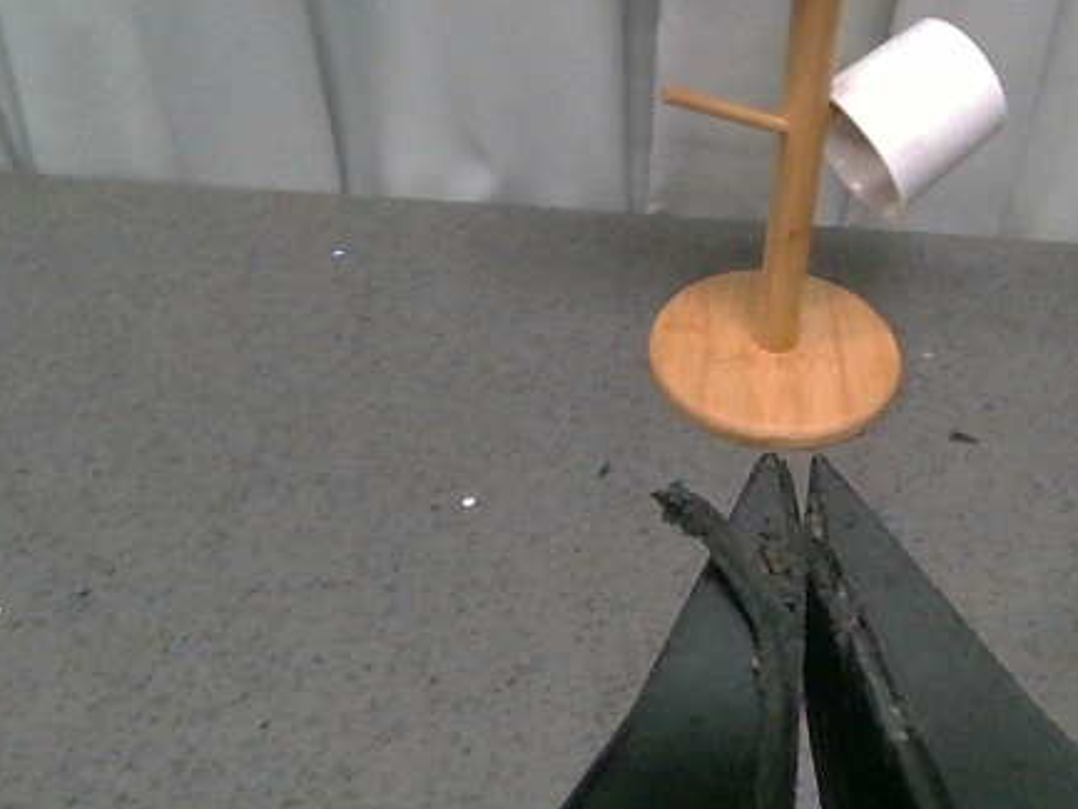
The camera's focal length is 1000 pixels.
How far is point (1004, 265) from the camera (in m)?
0.611
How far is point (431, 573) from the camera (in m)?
0.403
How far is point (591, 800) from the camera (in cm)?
5.9
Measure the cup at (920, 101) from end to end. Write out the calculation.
True span ≈ 9.1 cm
Edge pixels: (837, 175), (978, 50)
Span in pixels = √((978 − 837)² + (175 − 50)²) = 188 px
